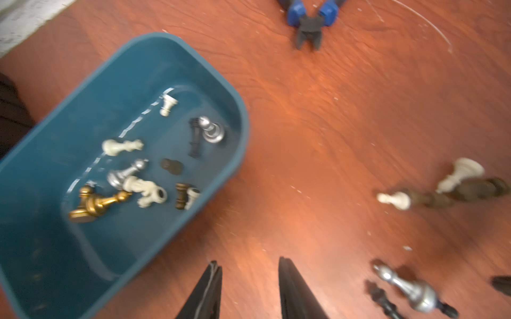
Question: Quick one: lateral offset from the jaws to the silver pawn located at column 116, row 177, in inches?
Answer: left by 6.1 inches

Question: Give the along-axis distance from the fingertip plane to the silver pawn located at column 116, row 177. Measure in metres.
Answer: 0.111 metres

